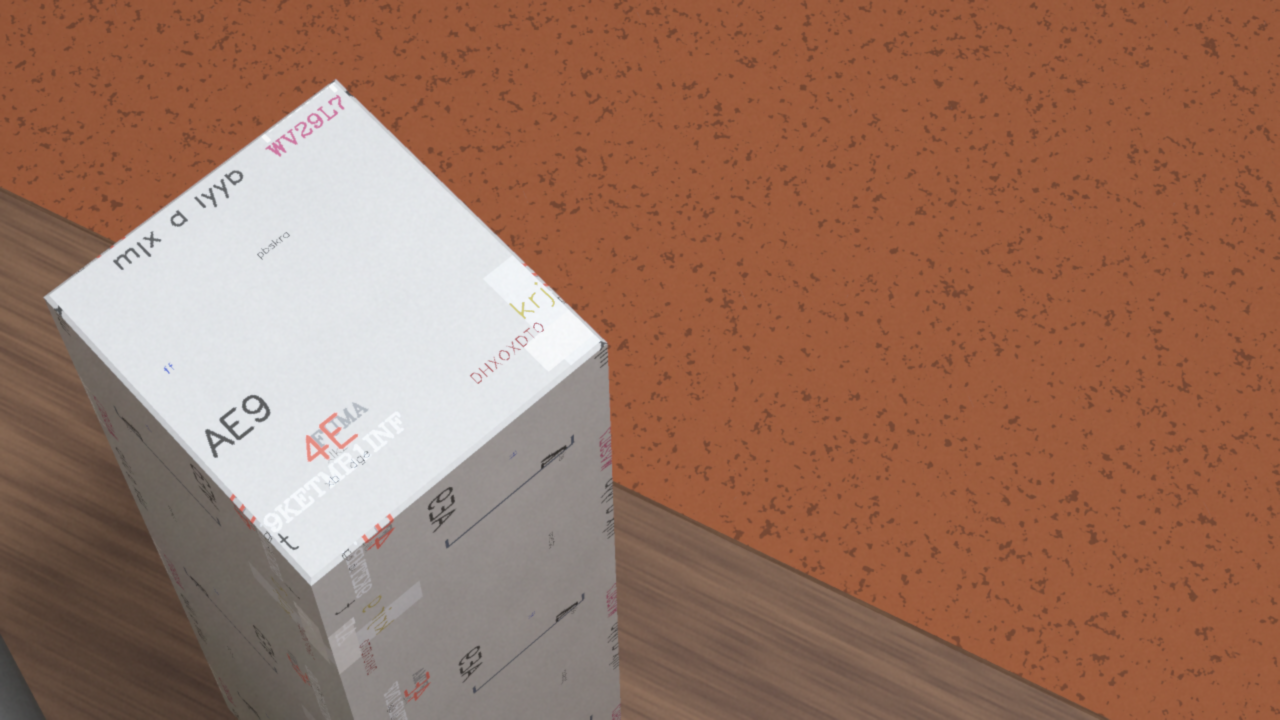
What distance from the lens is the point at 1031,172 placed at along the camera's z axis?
1712mm

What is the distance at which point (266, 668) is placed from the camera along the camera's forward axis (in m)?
0.519

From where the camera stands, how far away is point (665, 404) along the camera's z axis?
1.638 m

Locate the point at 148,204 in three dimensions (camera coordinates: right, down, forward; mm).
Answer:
(-323, -102, 1705)

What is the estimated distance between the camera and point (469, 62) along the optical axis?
1753 mm

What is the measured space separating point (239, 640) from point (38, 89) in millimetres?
1286

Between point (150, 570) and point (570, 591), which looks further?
point (150, 570)

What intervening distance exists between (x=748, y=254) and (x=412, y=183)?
49.15 inches

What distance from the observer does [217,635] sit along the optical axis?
21.53 inches

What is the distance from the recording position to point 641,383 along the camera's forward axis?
1.644 meters

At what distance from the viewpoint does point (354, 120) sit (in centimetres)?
44.8

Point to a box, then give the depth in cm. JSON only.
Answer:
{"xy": [358, 436], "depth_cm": 42.1}

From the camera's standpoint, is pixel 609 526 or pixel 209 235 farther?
pixel 609 526

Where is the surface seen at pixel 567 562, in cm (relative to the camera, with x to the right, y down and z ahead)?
(-1.4, 3.9, 49.4)

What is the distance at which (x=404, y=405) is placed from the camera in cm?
42.4

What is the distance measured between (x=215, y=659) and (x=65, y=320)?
0.536 feet

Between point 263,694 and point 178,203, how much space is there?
0.147 metres

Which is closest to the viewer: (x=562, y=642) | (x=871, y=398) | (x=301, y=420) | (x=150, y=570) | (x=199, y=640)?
(x=301, y=420)
